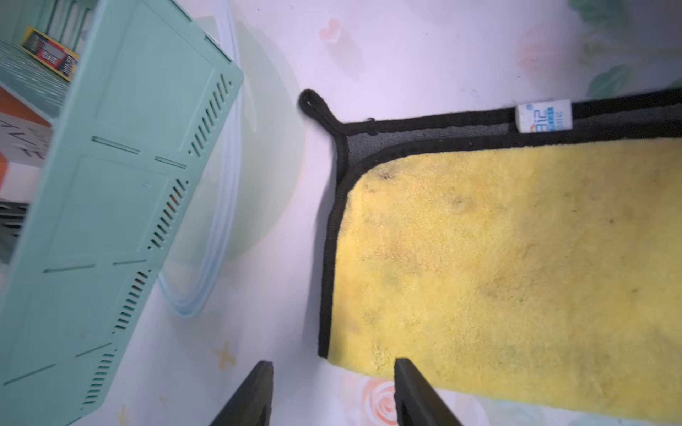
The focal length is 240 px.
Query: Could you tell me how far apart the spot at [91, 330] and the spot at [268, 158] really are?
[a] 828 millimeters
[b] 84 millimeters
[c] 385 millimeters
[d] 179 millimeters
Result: [d] 179 millimeters
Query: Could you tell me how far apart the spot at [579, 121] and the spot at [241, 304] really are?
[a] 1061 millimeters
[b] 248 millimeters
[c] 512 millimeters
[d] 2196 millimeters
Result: [b] 248 millimeters
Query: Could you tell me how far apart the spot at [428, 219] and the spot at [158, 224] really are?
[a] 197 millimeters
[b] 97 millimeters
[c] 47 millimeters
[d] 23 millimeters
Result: [a] 197 millimeters
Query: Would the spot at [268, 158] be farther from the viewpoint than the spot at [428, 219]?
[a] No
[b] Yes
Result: [b] Yes
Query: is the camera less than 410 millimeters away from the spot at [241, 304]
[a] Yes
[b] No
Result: [a] Yes
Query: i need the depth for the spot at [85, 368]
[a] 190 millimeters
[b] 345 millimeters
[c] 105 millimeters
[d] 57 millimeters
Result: [a] 190 millimeters
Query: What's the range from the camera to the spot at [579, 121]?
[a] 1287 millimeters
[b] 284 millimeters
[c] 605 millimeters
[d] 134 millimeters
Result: [d] 134 millimeters
